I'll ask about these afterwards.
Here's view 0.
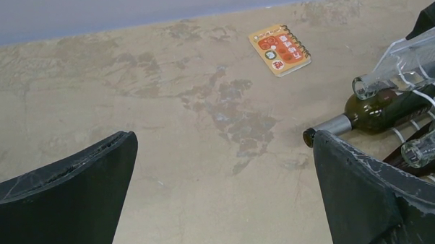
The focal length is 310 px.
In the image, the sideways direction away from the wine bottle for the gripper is left.
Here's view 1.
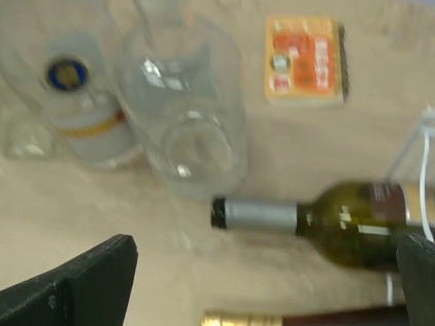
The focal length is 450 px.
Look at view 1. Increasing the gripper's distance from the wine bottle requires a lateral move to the left.
